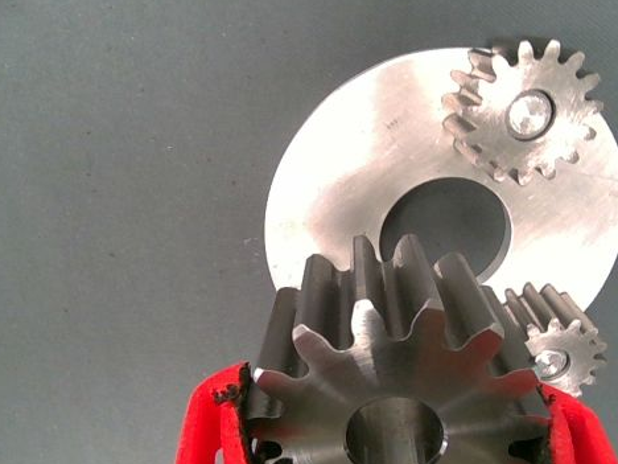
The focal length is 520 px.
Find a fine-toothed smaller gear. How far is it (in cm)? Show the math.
Location: (565, 345)
Opposite edges: (528, 284), (585, 384)
Span in pixels = √((585 − 528)² + (384 − 284)²) = 115 px
Physical span ≈ 4.3 cm
Depth = focal length × physical span / span in pixels = 520 × 4.3 / 115 = 19.4 cm
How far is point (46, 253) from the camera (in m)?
0.207
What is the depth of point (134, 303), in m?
0.218
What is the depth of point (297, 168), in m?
0.189
